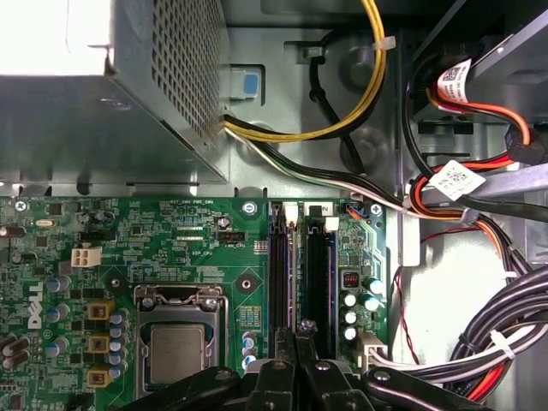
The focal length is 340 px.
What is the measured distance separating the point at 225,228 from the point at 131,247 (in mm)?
56

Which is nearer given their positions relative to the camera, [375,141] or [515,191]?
[515,191]

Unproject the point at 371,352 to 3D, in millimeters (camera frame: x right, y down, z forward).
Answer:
(49, 72, 170)

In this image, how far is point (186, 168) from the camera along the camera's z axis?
148 millimetres

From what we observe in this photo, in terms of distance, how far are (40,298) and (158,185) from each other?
0.308 feet

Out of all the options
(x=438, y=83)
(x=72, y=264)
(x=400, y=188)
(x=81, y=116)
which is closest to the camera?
(x=81, y=116)

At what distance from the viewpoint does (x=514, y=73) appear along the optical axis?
0.448 feet

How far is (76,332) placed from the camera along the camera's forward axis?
193mm

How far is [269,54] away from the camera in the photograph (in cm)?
21.3

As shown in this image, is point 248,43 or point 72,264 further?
point 248,43

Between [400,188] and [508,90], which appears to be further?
[400,188]

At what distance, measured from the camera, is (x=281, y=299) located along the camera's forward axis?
192 millimetres

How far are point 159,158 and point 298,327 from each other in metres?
0.12

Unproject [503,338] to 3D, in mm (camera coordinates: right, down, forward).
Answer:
(97, 54, 141)

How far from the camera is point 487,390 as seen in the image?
0.14 meters

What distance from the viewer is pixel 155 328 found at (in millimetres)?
189

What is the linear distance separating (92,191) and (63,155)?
3.38 inches

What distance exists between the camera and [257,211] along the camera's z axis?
19.7 centimetres

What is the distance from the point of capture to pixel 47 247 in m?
0.20

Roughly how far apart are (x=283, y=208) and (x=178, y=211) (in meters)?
0.06

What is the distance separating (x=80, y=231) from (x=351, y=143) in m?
0.17

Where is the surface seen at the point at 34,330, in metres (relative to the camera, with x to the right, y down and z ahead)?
(-0.137, 0.069, 0.193)

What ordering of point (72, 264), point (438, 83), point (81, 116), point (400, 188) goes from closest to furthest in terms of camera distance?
point (81, 116)
point (438, 83)
point (72, 264)
point (400, 188)
